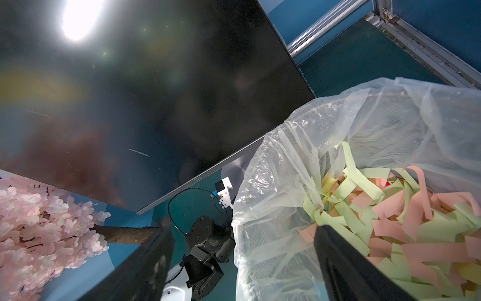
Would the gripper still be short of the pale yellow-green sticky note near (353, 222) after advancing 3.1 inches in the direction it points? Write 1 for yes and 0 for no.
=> 1
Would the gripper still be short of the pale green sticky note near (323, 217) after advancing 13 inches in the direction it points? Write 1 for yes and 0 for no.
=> 0
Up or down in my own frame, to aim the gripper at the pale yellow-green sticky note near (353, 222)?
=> Down.
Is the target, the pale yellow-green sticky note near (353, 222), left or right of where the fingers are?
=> Right.
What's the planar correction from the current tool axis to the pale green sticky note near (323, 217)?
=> Right: 6 inches, down: 6 inches.
